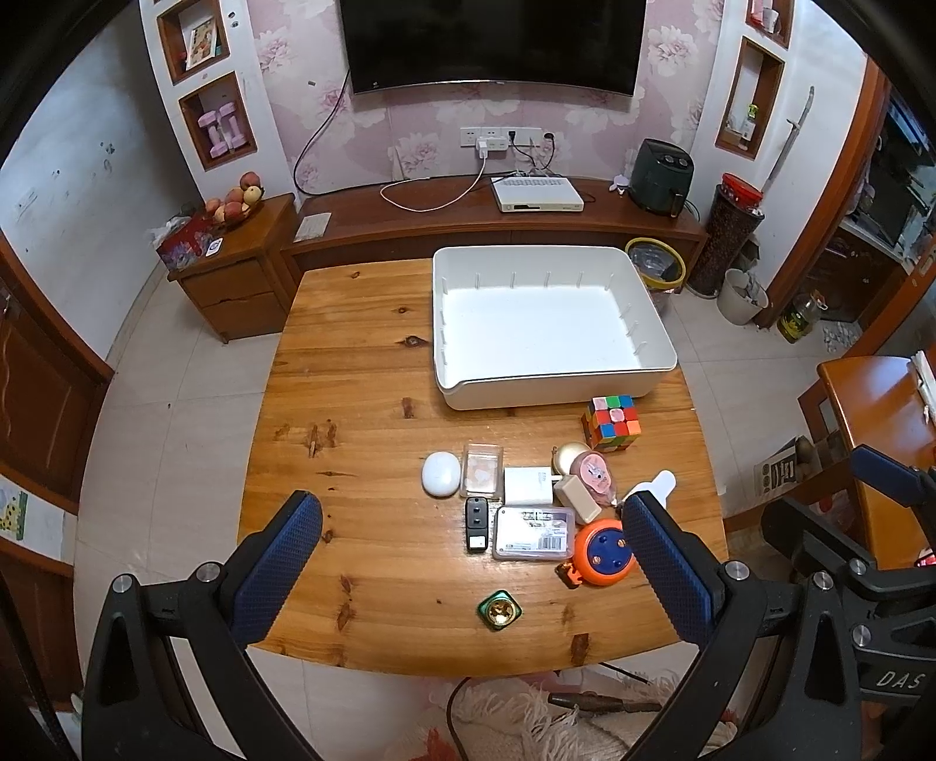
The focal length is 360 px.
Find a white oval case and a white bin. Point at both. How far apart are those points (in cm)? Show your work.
White oval case: at (440, 474), depth ≈ 42.0 cm
White bin: at (550, 389), depth ≈ 43.9 cm
Difference in the image plane ≈ 16.8 cm
Depth difference = 43.9 − 42.0 = 1.9 cm
Straight-line distance = √(difference in the image plane² + depth difference²) = √(16.8² + 1.9²) = 16.9 cm
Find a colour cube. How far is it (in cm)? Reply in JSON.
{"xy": [612, 423], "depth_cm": 39.7}
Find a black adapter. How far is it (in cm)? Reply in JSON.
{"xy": [477, 524], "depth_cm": 38.1}
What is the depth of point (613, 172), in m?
1.329
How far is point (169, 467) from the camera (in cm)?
110.5
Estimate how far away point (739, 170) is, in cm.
109.1
